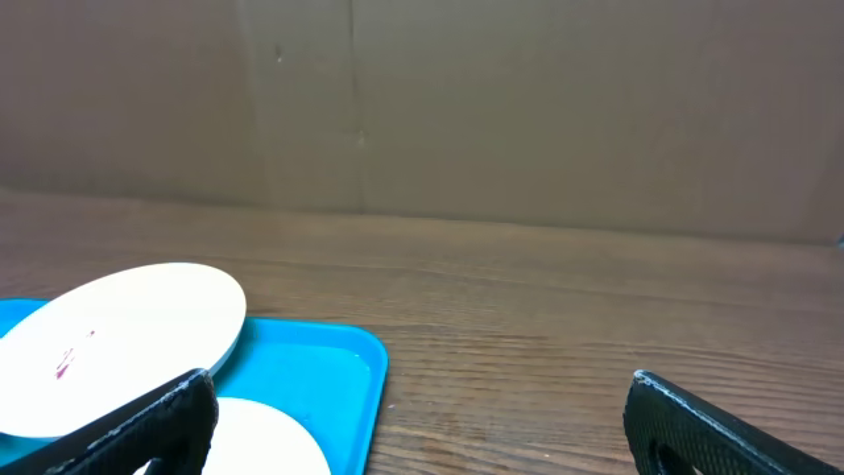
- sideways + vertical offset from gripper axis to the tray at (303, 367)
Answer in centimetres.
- left: 9.5 centimetres, down: 17.3 centimetres
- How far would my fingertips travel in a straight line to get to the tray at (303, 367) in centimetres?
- 28.3 centimetres
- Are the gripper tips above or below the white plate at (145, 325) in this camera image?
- below
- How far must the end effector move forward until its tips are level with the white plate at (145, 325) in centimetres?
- 23.9 centimetres
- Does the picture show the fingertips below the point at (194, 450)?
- no
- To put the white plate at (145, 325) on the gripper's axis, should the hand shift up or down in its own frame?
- down
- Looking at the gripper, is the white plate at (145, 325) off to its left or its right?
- left
